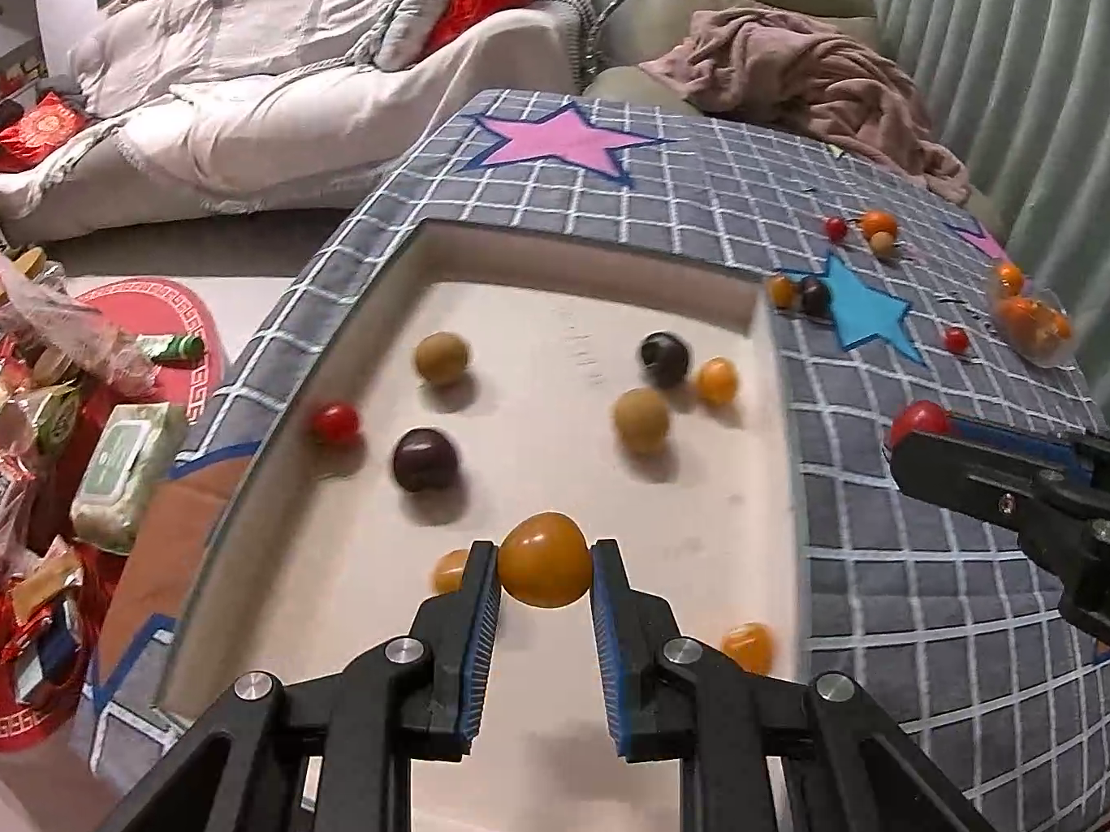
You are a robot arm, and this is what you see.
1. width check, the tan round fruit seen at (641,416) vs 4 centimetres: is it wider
no
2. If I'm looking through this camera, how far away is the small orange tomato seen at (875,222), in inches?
Somewhere near 14.2 inches.
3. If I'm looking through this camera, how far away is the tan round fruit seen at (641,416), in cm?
Close to 20.4 centimetres.
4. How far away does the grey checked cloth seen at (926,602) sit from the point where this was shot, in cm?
17.7 centimetres from the camera.
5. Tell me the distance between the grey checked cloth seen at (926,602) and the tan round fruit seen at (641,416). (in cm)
Roughly 17.0 centimetres.
